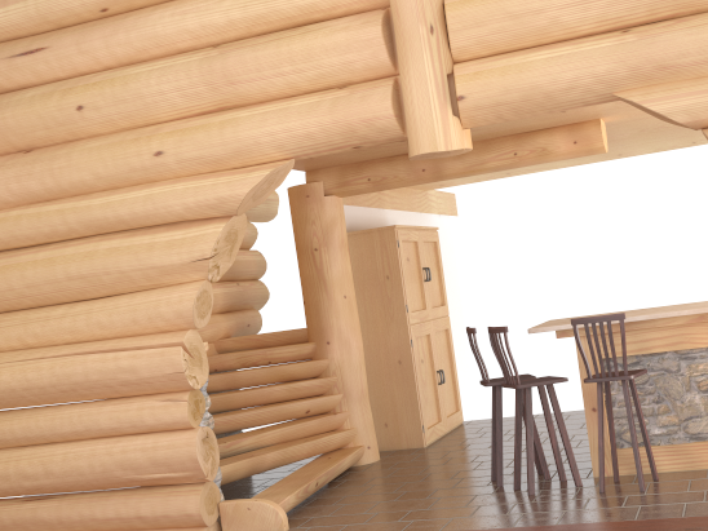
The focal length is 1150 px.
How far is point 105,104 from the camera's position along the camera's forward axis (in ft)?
28.4

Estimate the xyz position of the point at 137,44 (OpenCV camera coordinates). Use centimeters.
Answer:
(-162, -165, 864)

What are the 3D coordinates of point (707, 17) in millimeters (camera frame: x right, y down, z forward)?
(2225, -1559, 7354)

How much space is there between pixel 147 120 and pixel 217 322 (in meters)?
3.67

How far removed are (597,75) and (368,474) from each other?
4.87m

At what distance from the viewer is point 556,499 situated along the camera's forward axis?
851 centimetres

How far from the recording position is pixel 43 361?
881 cm

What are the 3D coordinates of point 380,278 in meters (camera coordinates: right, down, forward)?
(0.28, 0.14, 12.35)

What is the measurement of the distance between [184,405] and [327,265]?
3441mm

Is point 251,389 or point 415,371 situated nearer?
point 251,389

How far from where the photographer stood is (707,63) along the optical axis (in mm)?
7325

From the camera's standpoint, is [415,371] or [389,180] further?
[415,371]

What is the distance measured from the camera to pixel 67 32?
8.85m

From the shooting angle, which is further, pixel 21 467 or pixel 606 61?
pixel 21 467

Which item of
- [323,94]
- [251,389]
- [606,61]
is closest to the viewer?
[606,61]

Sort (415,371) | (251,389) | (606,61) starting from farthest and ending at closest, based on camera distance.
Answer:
(415,371), (251,389), (606,61)

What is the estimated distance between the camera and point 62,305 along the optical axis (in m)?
9.02

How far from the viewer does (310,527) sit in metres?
8.66

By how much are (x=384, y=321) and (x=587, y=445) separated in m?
2.62

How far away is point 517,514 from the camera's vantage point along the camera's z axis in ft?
26.7

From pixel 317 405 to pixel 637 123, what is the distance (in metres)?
4.26

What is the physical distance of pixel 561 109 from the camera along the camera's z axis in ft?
25.4

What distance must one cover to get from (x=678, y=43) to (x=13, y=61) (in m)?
4.98
